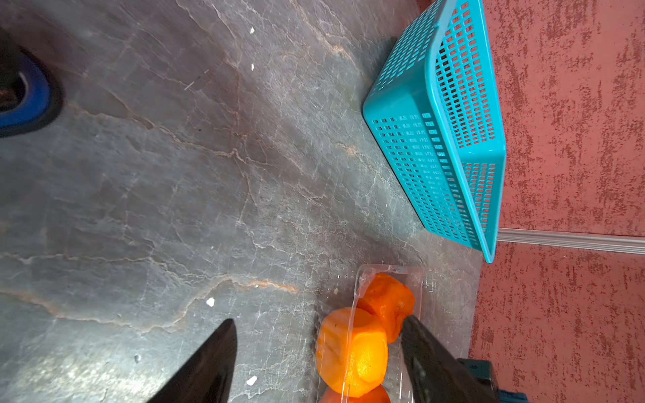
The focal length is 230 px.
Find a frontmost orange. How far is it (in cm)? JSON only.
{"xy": [350, 353], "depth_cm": 20.1}
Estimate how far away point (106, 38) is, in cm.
13.1
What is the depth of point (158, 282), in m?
0.15
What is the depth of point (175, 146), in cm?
15.6
